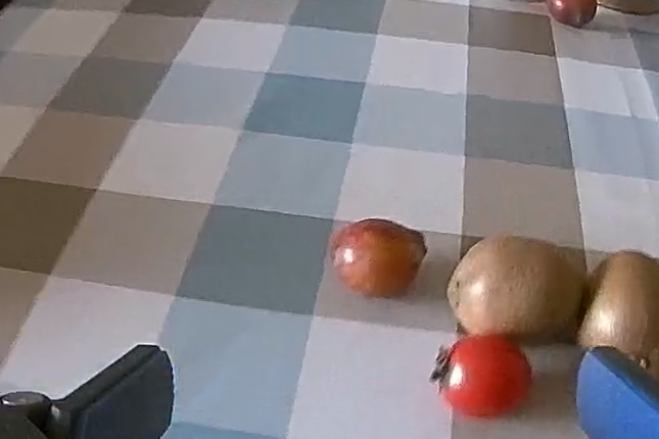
Prompt: Turning the camera which way, left or right, would fail to move the kiwi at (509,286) toward the centre of the frame?
A. left
B. right
Response: A

Prompt: Suppose the image is cut in two down the middle and only the left piece is saved. Is the kiwi in the saved piece?
A. no
B. yes
Response: A

